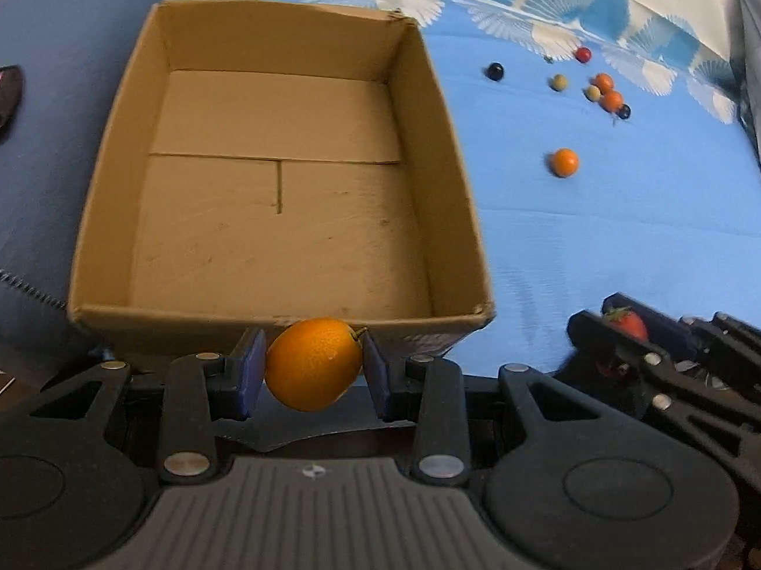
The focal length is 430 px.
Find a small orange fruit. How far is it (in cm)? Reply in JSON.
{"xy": [314, 360], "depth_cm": 13.0}
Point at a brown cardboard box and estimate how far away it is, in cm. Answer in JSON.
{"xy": [278, 177], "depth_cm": 42.8}
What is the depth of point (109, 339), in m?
0.28
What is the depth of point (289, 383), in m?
0.13
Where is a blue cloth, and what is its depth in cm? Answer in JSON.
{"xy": [7, 205], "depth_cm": 25.2}
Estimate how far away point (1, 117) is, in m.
0.25
